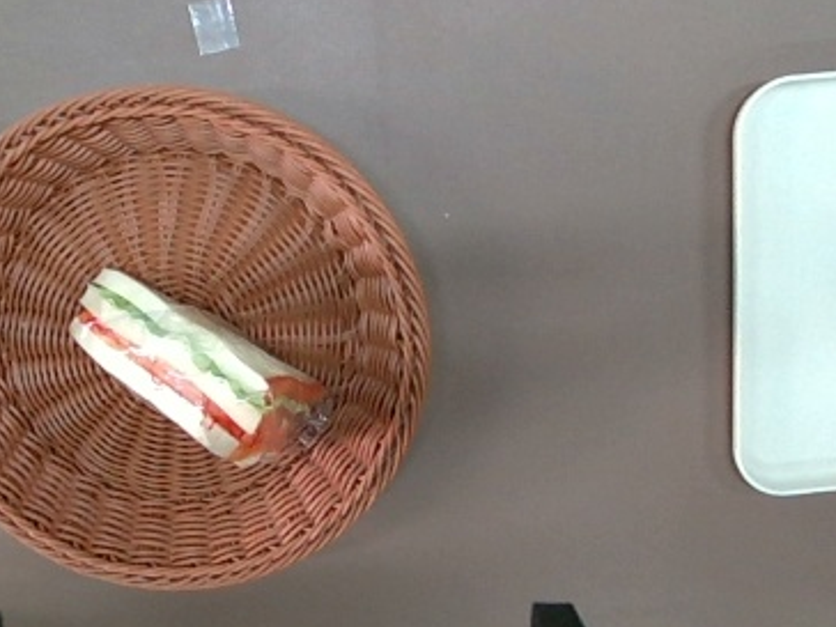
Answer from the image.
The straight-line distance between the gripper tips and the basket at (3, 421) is 0.423 metres.
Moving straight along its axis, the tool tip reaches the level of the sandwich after 0.294 metres.
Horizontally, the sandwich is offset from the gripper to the left.
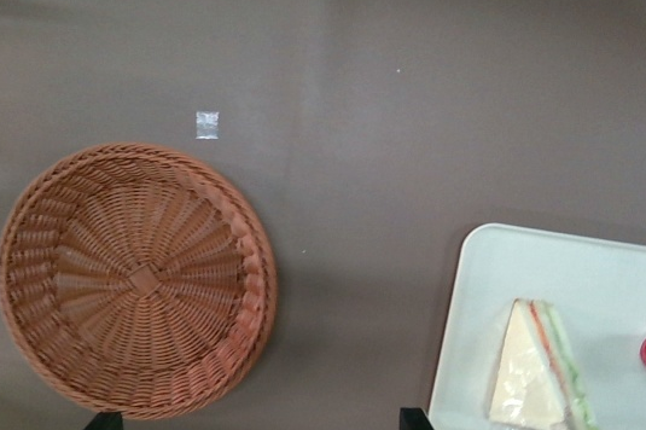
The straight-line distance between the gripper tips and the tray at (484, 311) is 0.438 metres.
